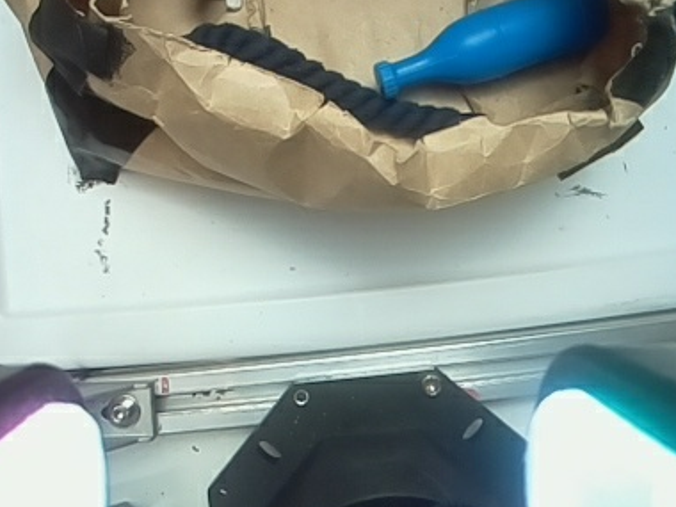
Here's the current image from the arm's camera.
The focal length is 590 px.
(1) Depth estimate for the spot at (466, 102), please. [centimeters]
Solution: 27.8
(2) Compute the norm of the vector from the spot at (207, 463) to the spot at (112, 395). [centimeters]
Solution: 5.8
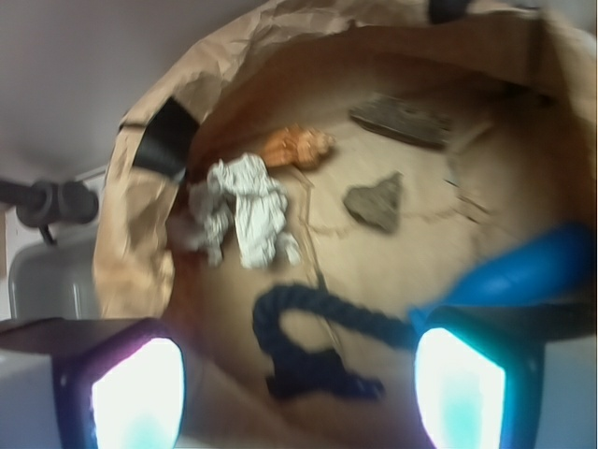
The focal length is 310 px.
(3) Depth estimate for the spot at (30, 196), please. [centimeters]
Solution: 24.5
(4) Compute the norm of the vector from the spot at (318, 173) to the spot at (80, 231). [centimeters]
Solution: 22.6
